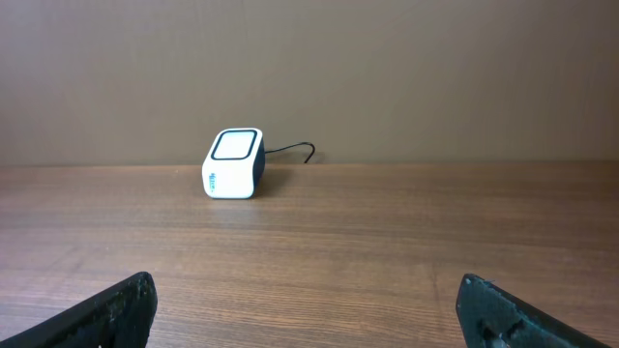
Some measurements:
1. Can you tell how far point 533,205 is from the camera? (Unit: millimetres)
around 448 millimetres
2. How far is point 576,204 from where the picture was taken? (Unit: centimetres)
around 44.2 centimetres
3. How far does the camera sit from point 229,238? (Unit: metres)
around 0.433 metres
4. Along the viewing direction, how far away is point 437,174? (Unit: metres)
around 0.557 metres
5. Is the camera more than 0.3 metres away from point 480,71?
yes
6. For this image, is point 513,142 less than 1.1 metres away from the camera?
yes
